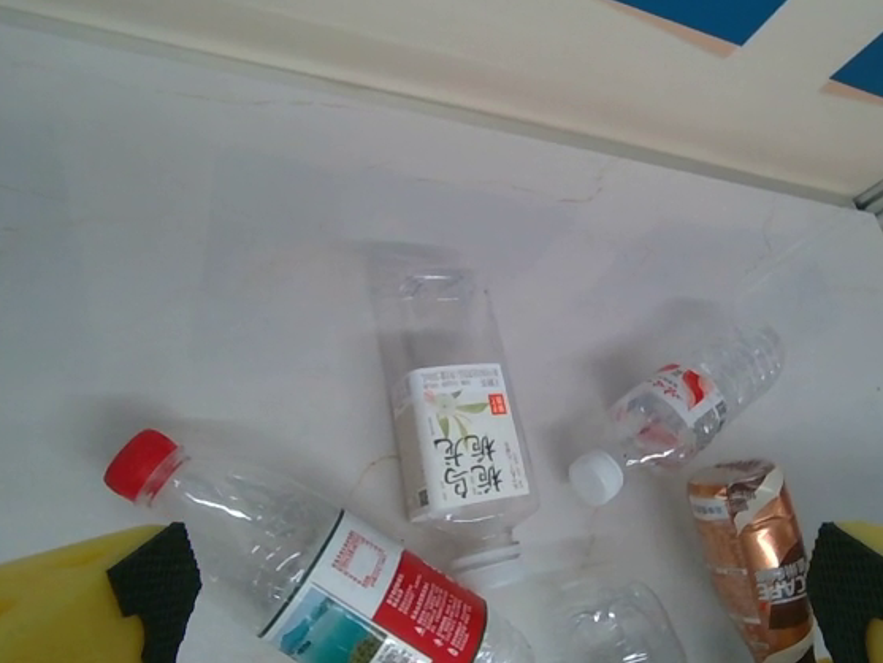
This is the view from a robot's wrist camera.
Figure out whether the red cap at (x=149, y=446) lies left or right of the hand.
left
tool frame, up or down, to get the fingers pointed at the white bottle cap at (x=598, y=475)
down
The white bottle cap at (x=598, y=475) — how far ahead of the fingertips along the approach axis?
24.0 cm
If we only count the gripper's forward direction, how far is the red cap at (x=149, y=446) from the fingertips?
16.4 cm
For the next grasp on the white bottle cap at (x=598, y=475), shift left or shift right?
right
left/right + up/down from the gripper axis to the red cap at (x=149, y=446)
16.0 cm to the left, 10.5 cm down
